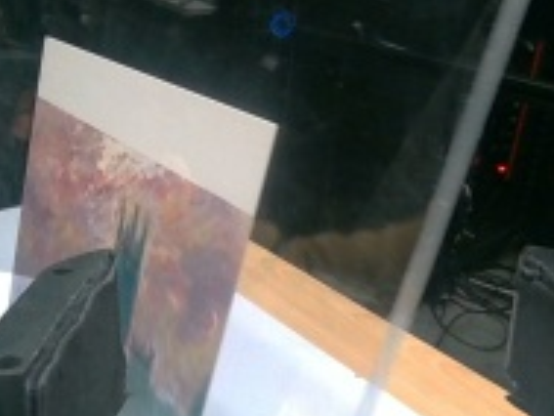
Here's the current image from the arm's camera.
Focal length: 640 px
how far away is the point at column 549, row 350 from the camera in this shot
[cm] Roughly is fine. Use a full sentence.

The distance between the lens and the point at column 549, row 350 is 9 centimeters.

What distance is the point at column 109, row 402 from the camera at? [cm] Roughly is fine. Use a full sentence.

Seen from the camera, the point at column 109, row 402 lies at a depth of 9 centimeters.

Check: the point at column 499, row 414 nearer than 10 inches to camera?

Nope

